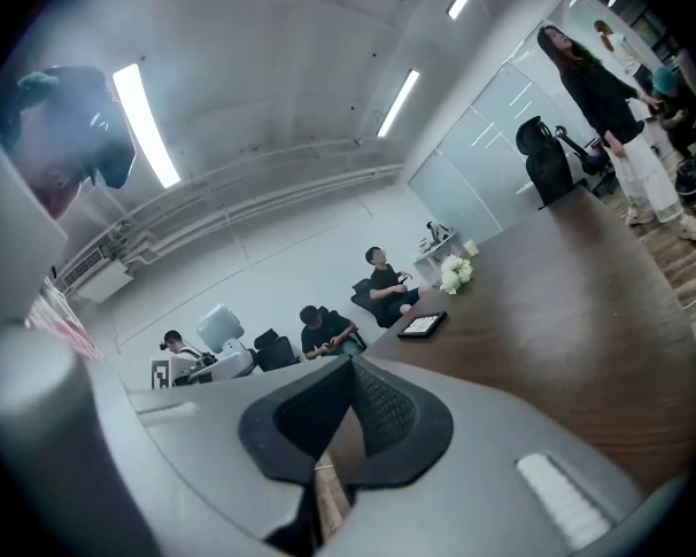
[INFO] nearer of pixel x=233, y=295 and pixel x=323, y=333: pixel x=323, y=333
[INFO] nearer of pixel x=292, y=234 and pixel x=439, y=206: pixel x=292, y=234
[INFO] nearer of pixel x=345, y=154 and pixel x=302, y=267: pixel x=302, y=267
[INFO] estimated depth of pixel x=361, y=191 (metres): 3.5
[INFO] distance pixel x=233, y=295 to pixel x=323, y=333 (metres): 1.5
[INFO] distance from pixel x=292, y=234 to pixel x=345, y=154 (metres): 2.0
